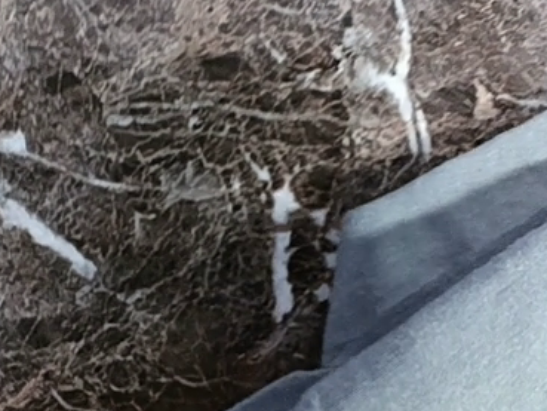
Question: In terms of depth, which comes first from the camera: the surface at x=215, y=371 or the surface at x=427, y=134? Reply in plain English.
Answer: The surface at x=215, y=371.

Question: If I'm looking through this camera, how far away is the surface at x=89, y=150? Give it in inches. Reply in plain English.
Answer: Looks like 5.2 inches.

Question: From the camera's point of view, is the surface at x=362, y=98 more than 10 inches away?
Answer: no

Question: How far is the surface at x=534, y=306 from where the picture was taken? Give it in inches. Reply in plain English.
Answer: Maybe 5.5 inches.

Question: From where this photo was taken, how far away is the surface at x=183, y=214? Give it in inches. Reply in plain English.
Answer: About 5.4 inches.

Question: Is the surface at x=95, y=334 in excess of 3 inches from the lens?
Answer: yes

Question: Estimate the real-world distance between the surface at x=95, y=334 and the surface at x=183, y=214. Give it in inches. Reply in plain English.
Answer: The distance is about 1.6 inches.

